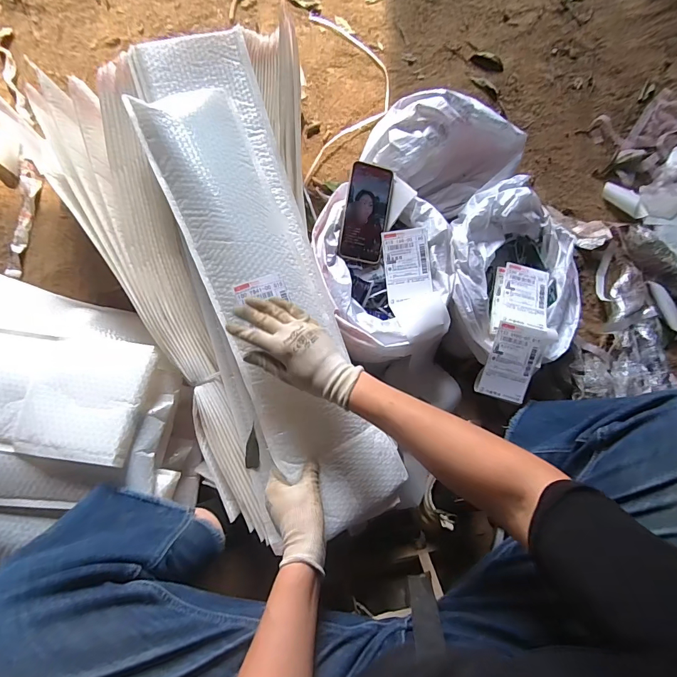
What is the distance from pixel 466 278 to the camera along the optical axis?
649 millimetres

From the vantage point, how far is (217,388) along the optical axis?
0.587 meters

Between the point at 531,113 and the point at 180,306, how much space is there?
0.871 m

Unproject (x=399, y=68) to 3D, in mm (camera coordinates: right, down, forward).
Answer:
(136, -601, 858)

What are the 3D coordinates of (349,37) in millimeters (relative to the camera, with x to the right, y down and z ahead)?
(24, -666, 855)

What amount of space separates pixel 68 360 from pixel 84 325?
103 mm

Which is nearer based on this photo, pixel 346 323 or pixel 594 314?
pixel 346 323

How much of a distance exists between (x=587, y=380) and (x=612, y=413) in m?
0.292

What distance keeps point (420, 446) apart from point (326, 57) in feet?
2.832

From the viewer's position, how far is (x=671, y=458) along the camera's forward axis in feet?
1.284

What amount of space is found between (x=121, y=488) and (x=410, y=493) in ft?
1.557

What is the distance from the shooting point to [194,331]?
0.595 m

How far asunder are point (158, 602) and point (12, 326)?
0.485 meters

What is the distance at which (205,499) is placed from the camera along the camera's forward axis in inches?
26.12

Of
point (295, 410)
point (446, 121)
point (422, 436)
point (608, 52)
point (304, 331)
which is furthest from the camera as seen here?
point (608, 52)

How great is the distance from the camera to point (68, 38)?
794 millimetres

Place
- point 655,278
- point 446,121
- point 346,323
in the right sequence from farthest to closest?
1. point 655,278
2. point 446,121
3. point 346,323

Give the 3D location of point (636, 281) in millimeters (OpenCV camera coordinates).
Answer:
(633, -121, 820)

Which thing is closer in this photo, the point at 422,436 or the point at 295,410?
the point at 422,436

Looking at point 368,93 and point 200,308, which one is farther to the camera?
point 368,93

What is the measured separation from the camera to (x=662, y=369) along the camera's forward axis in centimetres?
77.0

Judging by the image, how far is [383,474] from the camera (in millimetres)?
566

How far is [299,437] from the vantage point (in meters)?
0.546
